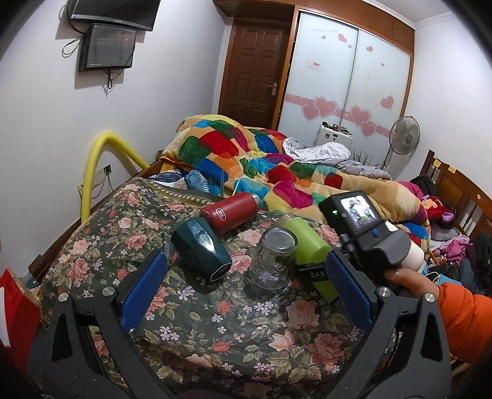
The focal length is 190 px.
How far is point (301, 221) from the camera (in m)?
0.332
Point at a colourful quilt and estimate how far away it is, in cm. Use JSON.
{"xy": [246, 158], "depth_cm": 86.8}
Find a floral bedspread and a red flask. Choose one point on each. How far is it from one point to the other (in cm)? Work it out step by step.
Floral bedspread: pixel (228, 334), depth ≈ 20.7 cm
Red flask: pixel (228, 214), depth ≈ 34.2 cm
Difference across the image ≈ 15.7 cm
Depth difference = 34.2 - 20.7 = 13.5 cm
Straight-line distance = √(difference across the image² + depth difference²) = √(15.7² + 13.5²) = 20.7 cm
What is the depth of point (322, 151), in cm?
103.0
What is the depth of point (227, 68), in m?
2.357
